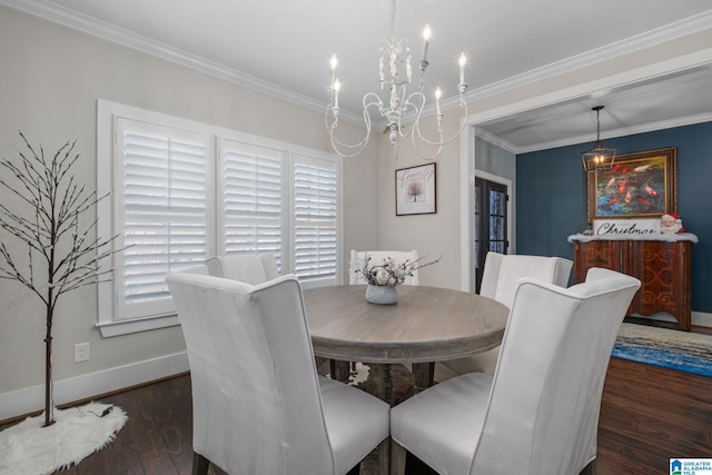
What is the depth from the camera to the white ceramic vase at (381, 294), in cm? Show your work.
Edges: (365, 294), (398, 296)
Real size across the line of sight ≈ 17.5 cm
Apparent size = √((398 - 365)² + (296 - 294)²) = 33 px
Focal length ≈ 330 px
Distance from the camera = focal length × real size / apparent size = 330 × 17.5 / 33 = 175.0 cm
